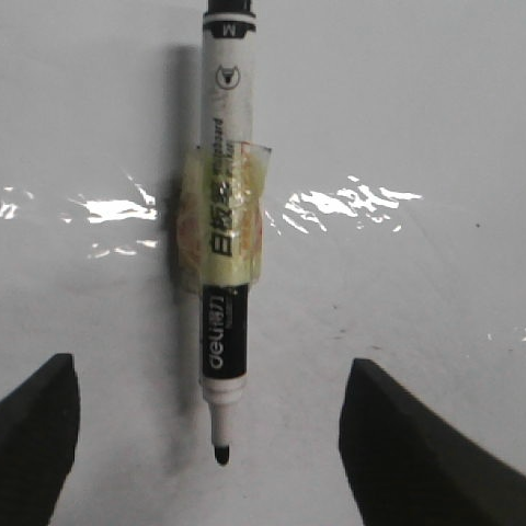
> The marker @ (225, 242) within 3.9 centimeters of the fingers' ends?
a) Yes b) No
b
